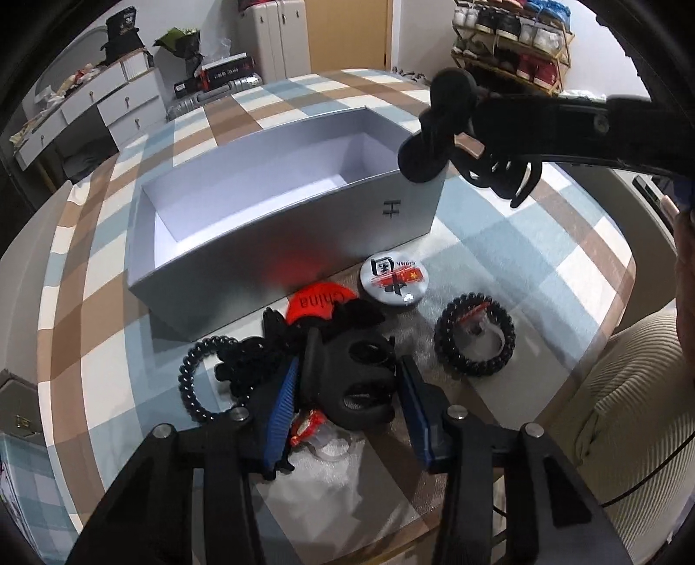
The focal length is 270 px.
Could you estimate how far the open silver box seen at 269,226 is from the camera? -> 11.1 cm
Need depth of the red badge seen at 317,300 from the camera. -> 15.1 cm
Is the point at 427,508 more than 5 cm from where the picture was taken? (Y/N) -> Y
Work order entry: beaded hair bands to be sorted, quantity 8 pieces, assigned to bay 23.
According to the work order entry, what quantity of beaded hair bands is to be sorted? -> 8 pieces.
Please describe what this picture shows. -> The picture shows black gripper parts over a table with a checked cloth, on which lie an open grey box, round badges and black beaded bands, with furniture and a shoe rack in the background.
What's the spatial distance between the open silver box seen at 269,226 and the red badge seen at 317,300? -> 5.4 cm
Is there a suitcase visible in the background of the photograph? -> Yes, there is.
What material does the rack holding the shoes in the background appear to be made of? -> The rack appears to be made of wood or bamboo.
